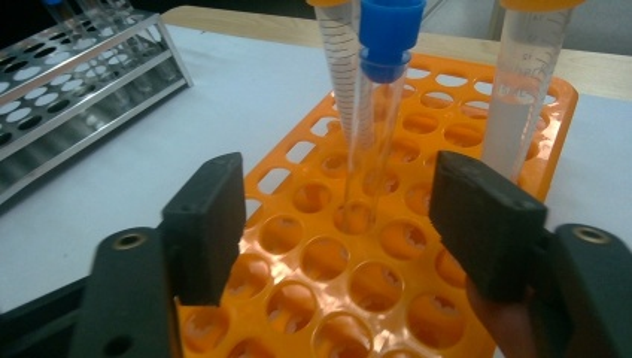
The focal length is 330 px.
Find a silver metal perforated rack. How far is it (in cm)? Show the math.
Position in the image: (91, 70)
Edge pixels: (34, 36), (97, 138)
Apparent size = √((97 − 34)² + (138 − 36)²) = 120 px
True size ≈ 10.8 cm
Depth = focal length × true size / apparent size = 330 × 10.8 / 120 = 29.7 cm
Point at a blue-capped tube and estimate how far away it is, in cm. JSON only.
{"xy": [389, 17], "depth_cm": 7.9}
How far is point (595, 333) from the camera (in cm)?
4.7
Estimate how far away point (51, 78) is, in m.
0.242
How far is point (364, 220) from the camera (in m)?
0.136
